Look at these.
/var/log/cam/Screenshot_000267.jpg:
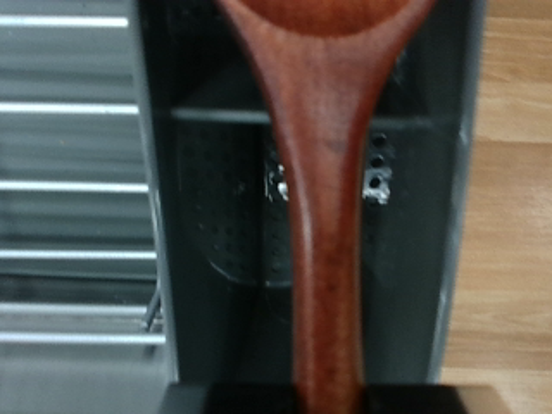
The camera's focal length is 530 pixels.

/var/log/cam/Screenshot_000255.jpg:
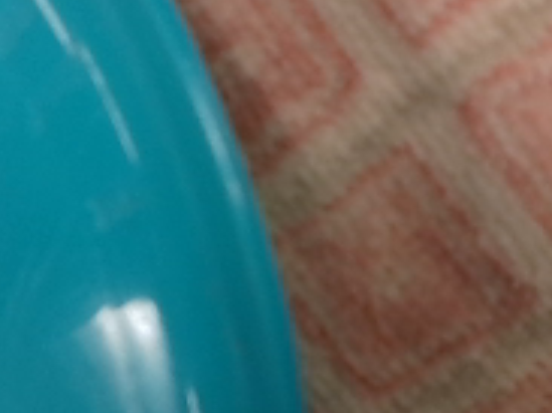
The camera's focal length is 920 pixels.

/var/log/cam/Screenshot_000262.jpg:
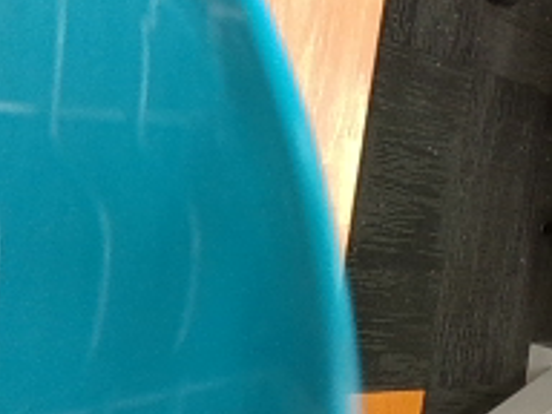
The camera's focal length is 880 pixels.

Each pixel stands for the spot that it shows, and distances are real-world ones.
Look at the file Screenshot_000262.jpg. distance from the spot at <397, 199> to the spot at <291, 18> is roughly 114.8cm
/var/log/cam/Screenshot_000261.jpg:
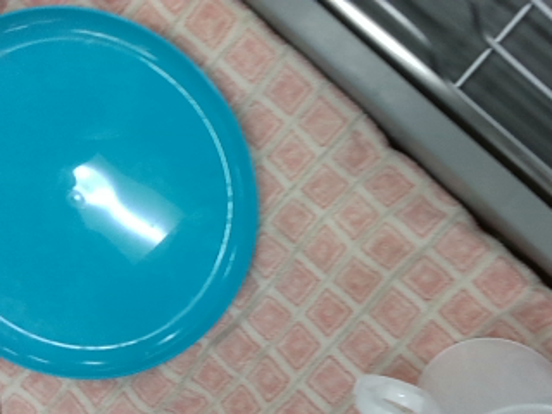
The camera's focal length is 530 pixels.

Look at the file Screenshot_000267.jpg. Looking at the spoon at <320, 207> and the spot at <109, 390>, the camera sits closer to the spoon at <320, 207>.
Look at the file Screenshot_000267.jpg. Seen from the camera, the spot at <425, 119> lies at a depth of 9.6cm.
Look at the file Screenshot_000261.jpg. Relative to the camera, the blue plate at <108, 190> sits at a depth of 25.5cm.
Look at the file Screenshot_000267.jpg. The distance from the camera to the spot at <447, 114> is 9.0cm.
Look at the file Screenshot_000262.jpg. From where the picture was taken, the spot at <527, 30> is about 164.7cm away.
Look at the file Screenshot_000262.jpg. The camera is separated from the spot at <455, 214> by 158.5cm.
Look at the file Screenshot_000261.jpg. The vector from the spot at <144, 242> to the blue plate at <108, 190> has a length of 3.0cm.
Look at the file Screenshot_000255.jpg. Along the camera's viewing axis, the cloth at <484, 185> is 7.8cm out.
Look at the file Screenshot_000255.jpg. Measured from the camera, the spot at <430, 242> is 8.0cm away.
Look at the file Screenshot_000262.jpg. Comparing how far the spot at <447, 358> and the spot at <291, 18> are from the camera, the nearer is the spot at <291, 18>.
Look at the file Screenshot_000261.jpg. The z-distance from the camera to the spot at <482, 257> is 23.5cm.
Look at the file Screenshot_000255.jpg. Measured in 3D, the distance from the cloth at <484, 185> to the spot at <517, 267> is 0.7cm.
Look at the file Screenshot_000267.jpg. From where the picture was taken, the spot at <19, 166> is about 22.3cm away.
